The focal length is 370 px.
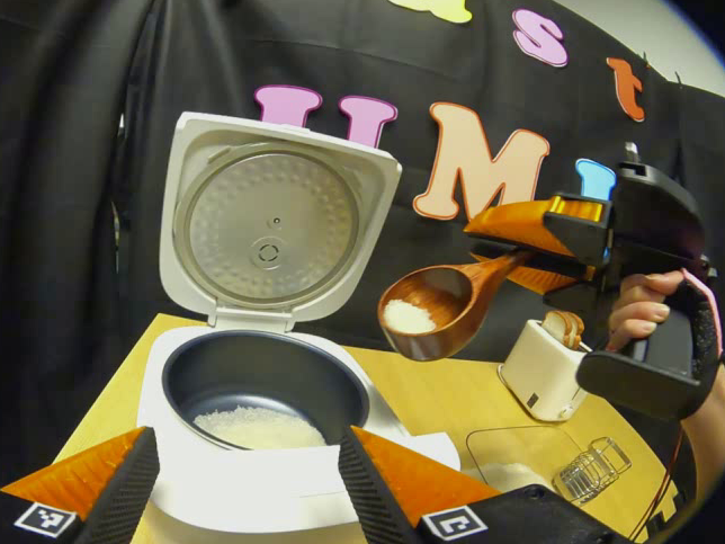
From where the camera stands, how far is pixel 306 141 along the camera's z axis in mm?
301

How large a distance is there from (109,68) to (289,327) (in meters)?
0.659

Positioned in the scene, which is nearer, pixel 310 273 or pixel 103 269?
pixel 310 273

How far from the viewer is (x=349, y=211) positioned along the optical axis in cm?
36.5

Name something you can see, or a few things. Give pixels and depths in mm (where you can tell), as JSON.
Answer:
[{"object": "dark inner pot", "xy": [254, 392], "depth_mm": 396}, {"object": "clear tray", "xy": [519, 448]}, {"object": "wooden spoon", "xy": [435, 308]}, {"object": "clear measuring cup", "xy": [592, 471]}]

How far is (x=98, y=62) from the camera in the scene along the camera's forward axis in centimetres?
43.5

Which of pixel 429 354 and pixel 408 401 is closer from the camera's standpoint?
pixel 429 354

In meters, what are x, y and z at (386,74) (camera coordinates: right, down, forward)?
(0.084, -0.471, 0.668)

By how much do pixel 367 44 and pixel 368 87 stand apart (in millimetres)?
122

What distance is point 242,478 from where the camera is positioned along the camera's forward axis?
0.542ft

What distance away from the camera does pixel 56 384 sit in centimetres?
53.6

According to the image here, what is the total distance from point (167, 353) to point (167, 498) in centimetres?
19.6

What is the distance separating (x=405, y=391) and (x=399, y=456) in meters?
0.531

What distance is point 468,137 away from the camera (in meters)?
0.720

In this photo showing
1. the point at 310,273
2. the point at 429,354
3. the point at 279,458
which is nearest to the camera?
the point at 279,458

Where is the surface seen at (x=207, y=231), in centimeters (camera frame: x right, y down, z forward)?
(-14.9, -4.7, 32.6)

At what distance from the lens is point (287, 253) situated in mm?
371

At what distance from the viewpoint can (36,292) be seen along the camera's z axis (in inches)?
18.19
